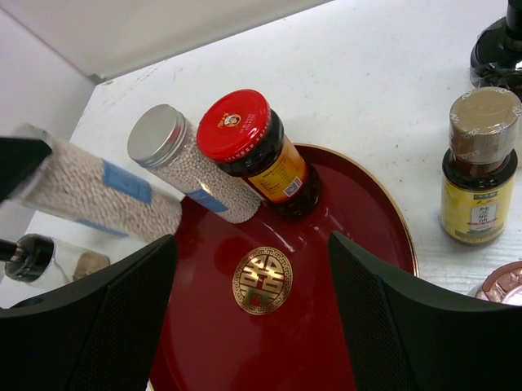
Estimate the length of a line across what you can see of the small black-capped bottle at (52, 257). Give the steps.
Actual span ≈ 6.1 cm
Endpoints: (46, 288), (57, 240)
Span in the image = √((57 - 46)² + (288 - 240)²) = 49 px
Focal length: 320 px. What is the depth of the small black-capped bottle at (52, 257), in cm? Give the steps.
Depth = focal length · actual span / span in the image = 320 · 6.1 / 49 = 39.8 cm
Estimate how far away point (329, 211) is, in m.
0.33
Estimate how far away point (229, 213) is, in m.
0.35
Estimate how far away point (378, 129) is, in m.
0.34
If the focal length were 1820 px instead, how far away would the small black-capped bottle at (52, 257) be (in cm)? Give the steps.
Depth = focal length · actual span / span in the image = 1820 · 6.1 / 49 = 226.6 cm
